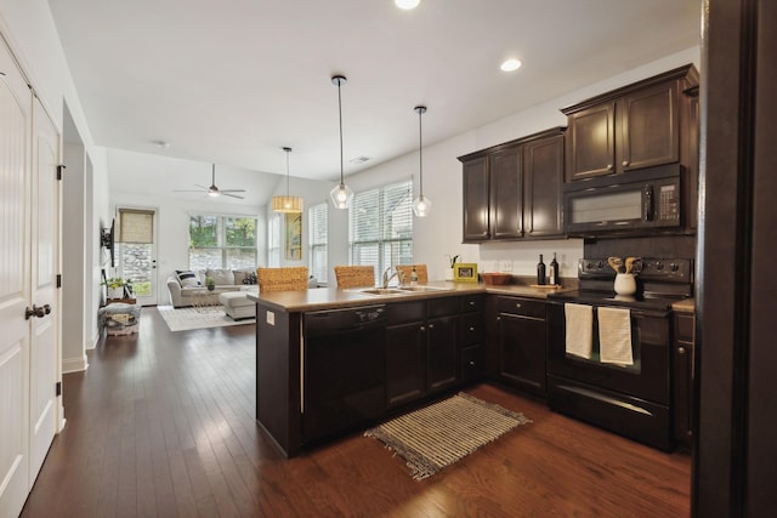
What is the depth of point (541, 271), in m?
3.53
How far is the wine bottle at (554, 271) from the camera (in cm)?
347.3
